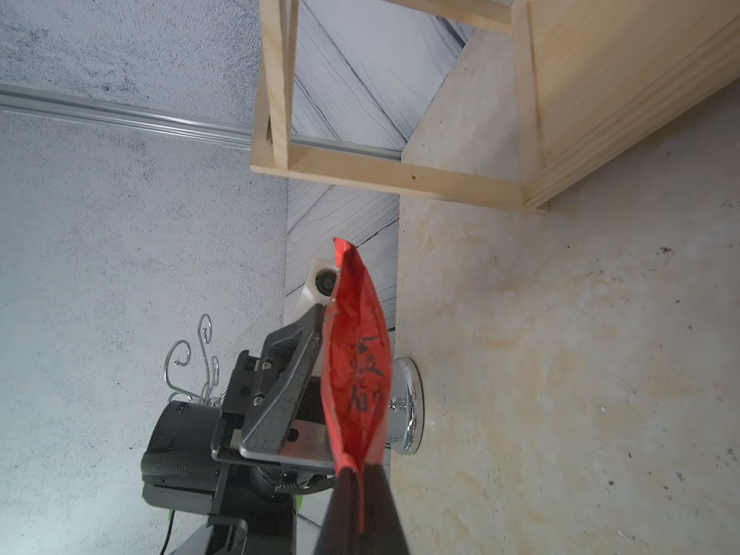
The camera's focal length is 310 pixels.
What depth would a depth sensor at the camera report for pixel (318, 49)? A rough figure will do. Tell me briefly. Around 47 cm.
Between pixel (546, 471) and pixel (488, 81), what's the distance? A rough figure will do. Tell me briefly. Around 36 cm, point to point.
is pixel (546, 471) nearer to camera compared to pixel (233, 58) yes
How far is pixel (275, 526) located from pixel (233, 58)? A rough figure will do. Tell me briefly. My estimate is 58 cm.
